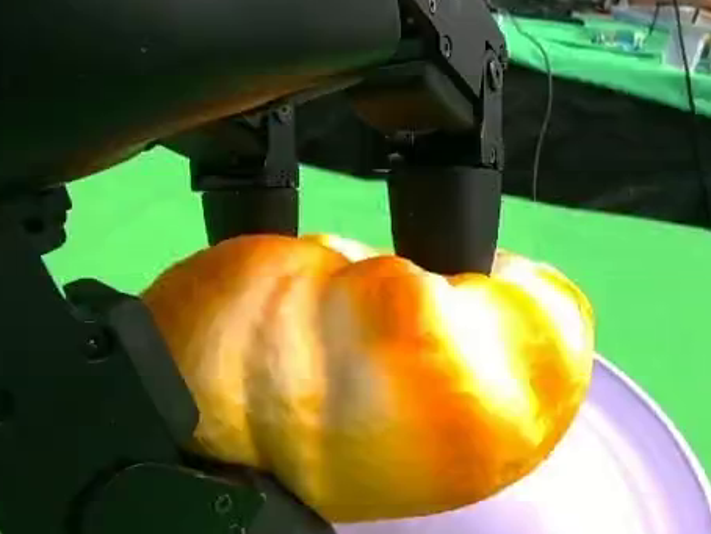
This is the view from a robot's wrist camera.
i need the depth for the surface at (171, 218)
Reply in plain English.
Seen from the camera, the surface at (171, 218) lies at a depth of 40.3cm.
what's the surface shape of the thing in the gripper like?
bumpy with rounded ridges
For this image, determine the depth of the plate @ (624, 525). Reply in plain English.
The camera's distance to the plate @ (624, 525) comes out to 19.7cm.
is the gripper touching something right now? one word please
yes
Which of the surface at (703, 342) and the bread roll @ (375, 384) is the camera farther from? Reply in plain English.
From the camera's viewpoint, the farther of the surface at (703, 342) and the bread roll @ (375, 384) is the surface at (703, 342).
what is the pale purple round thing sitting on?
a green surface
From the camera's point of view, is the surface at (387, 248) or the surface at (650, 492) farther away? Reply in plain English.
From the camera's viewpoint, the farther of the surface at (650, 492) and the surface at (387, 248) is the surface at (387, 248).
